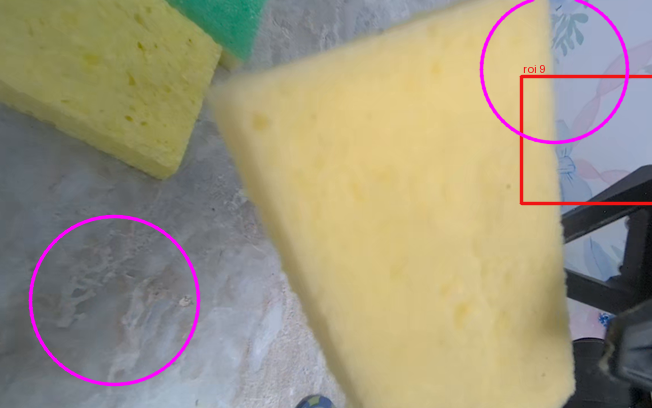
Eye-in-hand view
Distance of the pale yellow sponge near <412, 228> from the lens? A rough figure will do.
In camera coordinates, the pale yellow sponge near <412, 228> has a depth of 3 inches.
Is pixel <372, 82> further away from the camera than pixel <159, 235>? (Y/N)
N
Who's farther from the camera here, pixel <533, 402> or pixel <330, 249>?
In terms of distance to the camera, between pixel <533, 402> and pixel <330, 249> the larger belongs to pixel <533, 402>.
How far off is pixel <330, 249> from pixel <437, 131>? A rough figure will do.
A string stretched from pixel <437, 131> to pixel <330, 249> would measure 1 inch.
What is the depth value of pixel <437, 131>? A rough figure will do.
In this image, the depth of pixel <437, 131> is roughly 3 inches.
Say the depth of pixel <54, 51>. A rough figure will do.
Seen from the camera, pixel <54, 51> lies at a depth of 7 inches.
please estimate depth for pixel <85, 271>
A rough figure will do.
The distance between the lens and pixel <85, 271> is 7 inches.
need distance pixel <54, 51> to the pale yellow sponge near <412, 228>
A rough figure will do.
The distance separating pixel <54, 51> and the pale yellow sponge near <412, 228> is roughly 7 inches.
